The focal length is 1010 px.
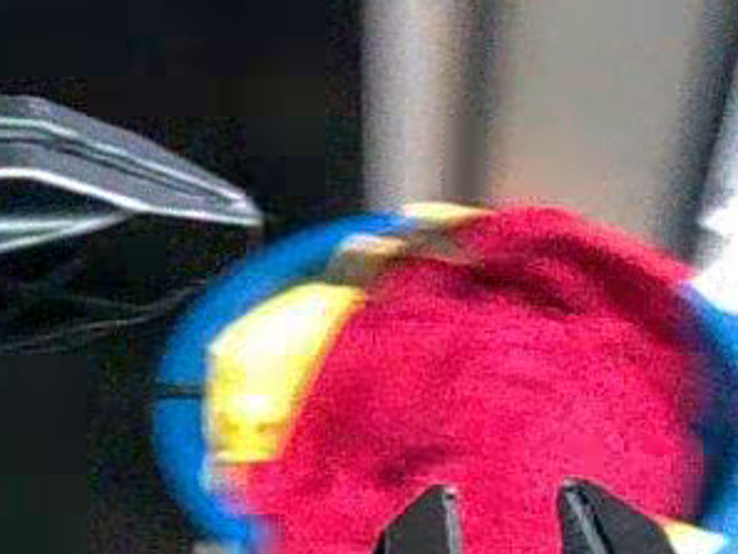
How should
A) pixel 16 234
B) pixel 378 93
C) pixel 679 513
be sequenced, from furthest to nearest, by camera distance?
pixel 378 93 → pixel 679 513 → pixel 16 234

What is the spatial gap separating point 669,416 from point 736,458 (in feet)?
0.21

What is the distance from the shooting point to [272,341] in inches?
23.39

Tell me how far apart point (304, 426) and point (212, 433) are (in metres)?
0.05

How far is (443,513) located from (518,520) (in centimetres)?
38.7

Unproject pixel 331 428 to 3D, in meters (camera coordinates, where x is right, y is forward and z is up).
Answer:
(-0.020, 0.546, -0.083)

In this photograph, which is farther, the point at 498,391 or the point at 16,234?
the point at 498,391

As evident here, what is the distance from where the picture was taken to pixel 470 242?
0.61 metres

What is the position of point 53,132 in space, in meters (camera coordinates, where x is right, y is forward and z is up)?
(-0.036, 0.121, 0.016)

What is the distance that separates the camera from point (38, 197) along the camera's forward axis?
0.373 ft

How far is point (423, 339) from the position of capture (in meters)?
0.58

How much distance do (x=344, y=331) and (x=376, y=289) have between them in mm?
33

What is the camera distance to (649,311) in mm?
575

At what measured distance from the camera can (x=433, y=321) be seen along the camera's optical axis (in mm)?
591

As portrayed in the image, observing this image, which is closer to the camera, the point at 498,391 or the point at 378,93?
the point at 498,391

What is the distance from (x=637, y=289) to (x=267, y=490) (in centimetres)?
24.1

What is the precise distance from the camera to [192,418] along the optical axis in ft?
1.72

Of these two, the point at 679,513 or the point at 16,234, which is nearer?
the point at 16,234

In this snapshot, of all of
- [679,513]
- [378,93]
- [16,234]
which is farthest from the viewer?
[378,93]

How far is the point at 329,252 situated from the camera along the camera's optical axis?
0.60 metres

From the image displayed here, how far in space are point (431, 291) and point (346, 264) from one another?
5.3 centimetres

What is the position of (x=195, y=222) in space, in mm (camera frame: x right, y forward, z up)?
(-20, 121, 6)

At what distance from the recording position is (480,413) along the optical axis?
0.53 m
